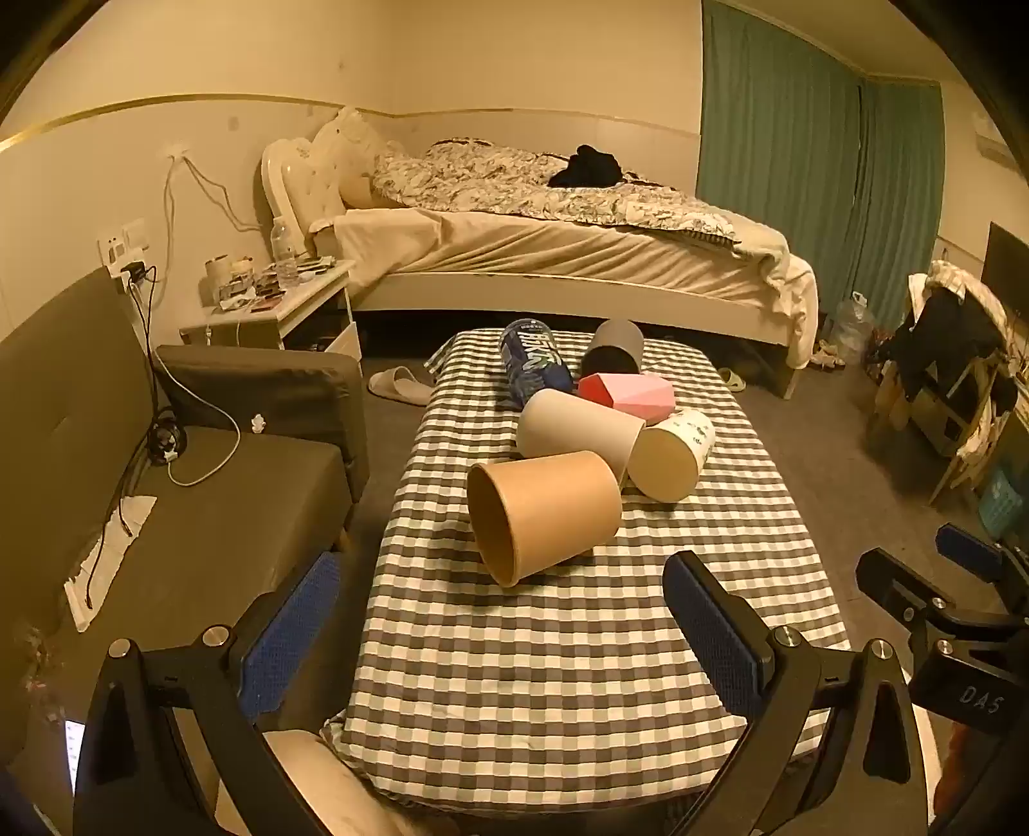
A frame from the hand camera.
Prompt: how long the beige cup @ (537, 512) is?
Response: 4.2 inches.

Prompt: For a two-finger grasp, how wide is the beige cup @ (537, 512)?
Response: 2.8 inches.

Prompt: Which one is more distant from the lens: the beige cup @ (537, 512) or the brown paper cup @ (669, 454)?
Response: The brown paper cup.

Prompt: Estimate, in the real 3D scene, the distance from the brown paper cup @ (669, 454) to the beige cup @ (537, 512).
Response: 5.7 inches.

